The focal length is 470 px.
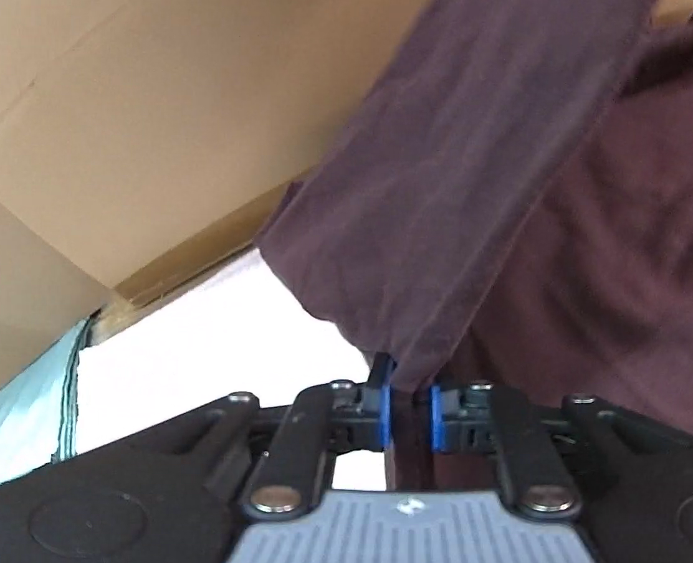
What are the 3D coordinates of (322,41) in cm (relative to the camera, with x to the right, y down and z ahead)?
(-1.4, -11.1, 19.8)

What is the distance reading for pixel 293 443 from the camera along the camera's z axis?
7.9 centimetres

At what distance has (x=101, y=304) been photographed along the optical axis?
1.077 ft

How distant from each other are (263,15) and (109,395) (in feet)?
0.80

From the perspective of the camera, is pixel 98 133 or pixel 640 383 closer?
pixel 640 383

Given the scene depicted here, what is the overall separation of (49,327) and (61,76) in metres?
0.24

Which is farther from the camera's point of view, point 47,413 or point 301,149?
point 47,413

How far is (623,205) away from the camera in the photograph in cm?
17.4

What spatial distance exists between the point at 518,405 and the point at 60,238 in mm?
257

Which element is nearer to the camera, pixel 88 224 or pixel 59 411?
pixel 88 224

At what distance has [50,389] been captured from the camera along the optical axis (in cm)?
32.9

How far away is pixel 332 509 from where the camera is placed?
0.06 meters

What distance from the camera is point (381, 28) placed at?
7.78 inches

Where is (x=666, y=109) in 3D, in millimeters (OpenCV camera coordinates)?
(166, -90, 189)

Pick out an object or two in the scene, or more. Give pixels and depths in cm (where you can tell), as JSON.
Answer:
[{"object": "large cardboard box", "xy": [151, 55], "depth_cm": 18.1}, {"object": "mint-green cloth", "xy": [8, 435]}]

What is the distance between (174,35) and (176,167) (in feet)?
0.23

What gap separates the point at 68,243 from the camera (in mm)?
242

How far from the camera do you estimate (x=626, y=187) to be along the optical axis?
178mm
